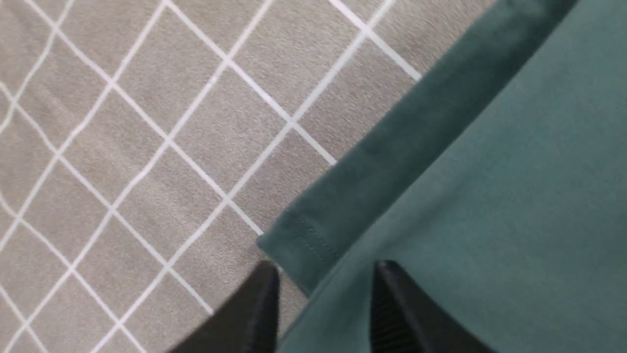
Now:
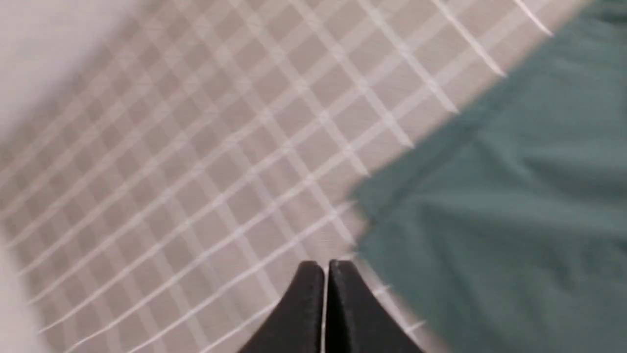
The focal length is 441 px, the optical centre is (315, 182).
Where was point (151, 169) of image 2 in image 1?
out of view
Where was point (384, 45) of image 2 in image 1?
out of view
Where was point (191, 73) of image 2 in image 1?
out of view
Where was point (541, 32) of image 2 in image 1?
out of view
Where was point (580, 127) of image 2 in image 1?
out of view
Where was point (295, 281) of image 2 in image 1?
on the gripper
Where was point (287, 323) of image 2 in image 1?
on the gripper
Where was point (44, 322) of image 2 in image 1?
out of view
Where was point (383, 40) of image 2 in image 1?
out of view
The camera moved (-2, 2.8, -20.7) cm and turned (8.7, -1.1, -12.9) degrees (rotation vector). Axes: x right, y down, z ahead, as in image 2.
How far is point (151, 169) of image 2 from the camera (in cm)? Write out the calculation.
Same point in image 1: out of view, so can't triangulate
Depth ~ 45.5 cm
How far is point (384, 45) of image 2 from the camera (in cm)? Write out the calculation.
Same point in image 1: out of view, so can't triangulate
Depth ~ 37.5 cm
